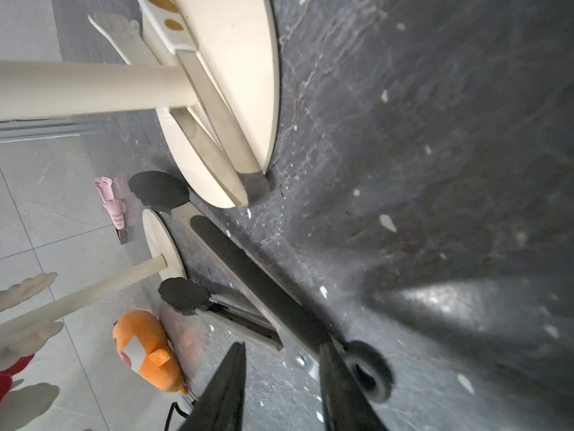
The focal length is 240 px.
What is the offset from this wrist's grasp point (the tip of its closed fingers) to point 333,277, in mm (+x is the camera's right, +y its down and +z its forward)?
(22, -24, 18)

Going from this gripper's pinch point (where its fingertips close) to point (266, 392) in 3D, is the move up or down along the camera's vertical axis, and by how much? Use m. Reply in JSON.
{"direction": "down", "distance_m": 0.098}

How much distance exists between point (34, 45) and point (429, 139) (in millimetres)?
696

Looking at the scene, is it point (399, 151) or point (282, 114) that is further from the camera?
point (282, 114)

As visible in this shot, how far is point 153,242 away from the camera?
345 millimetres

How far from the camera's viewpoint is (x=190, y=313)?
0.715ft

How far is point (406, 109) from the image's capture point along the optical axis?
0.233 feet

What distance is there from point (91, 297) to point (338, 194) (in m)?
0.32

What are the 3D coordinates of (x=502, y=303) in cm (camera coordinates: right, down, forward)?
(6.1, 2.3, 6.8)

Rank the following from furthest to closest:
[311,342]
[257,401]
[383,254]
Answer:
[257,401] > [311,342] > [383,254]

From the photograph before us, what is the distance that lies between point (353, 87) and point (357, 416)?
0.09 meters

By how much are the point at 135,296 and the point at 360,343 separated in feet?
2.57

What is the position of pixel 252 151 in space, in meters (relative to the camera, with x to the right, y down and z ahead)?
(-0.017, -0.030, 0.120)

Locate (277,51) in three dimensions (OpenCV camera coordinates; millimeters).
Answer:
(-4, -61, 97)

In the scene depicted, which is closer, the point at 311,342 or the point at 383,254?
the point at 383,254

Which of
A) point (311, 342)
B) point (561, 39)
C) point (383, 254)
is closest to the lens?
point (561, 39)

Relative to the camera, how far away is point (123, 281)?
294 millimetres

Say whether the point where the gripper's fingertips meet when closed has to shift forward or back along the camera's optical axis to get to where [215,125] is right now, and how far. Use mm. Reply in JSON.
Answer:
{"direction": "forward", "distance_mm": 21}

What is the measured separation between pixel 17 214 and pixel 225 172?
799 mm

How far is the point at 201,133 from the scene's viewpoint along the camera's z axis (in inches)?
5.50

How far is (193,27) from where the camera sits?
0.410ft

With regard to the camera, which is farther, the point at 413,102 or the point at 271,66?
the point at 271,66

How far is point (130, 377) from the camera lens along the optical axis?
66.2cm

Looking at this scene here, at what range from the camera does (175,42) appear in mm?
118

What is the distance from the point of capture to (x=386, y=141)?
0.254 ft

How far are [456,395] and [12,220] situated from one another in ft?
2.95

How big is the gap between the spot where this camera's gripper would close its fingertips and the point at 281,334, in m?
0.03
